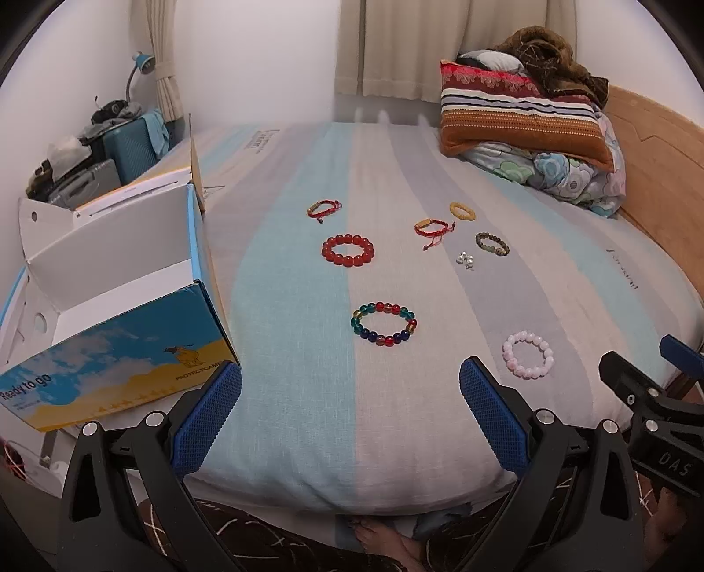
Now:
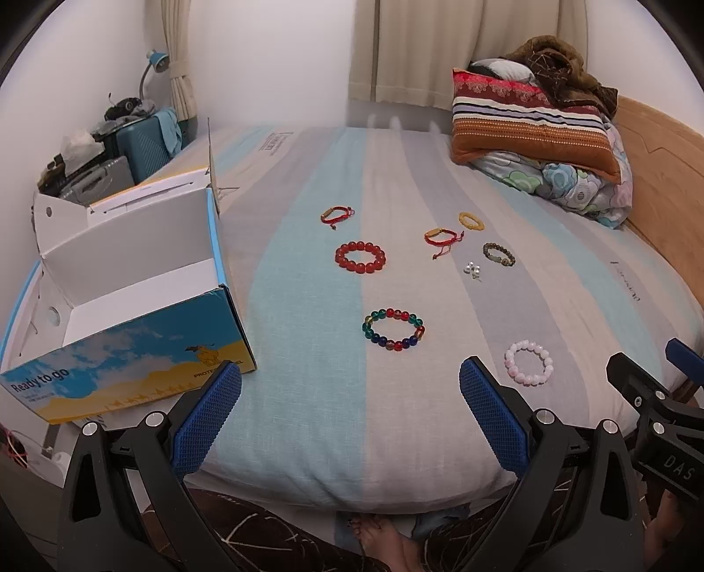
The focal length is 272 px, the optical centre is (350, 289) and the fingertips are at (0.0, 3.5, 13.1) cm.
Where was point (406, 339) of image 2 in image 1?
[397, 333]
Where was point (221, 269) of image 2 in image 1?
[197, 265]
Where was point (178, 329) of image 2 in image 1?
[153, 330]
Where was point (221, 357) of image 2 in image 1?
[203, 358]
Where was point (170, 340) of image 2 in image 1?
[146, 342]
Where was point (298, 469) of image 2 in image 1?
[287, 474]
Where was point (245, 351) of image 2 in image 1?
[226, 350]
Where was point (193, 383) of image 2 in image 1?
[176, 386]
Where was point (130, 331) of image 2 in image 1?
[105, 334]
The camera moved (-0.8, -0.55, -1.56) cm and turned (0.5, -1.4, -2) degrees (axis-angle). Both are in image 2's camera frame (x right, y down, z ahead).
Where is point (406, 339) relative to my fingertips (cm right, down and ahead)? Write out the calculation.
Same point in image 1: (397, 333)
Lens distortion: small
With the camera's turn undone = (397, 333) rotated by (-0.5, 1.4, 2) degrees = (402, 337)
Disparity in x = 402 - 406 = -4 px, too small to triangulate
Depth by eye: about 29.5 cm
Right of the camera: about 6.3 cm
Down from the camera: about 5.5 cm
From the fingertips = (right, down, depth) - fingertips = (6.3, 5.5, 29.5) - (0.0, 3.5, 13.1) = (6.3, 2.0, 16.4) cm
Between the fingers? no
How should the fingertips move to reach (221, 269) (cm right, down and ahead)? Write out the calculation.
Same point in image 1: (197, 265)
Lens distortion: too large to triangulate
Depth by eye: about 19.9 cm
Right of the camera: about -10.2 cm
Down from the camera: about -1.6 cm
From the fingertips = (right, down, depth) - fingertips = (-10.2, -1.6, 19.9) - (0.0, 3.5, 13.1) = (-10.2, -5.1, 6.8) cm
Between the fingers? no
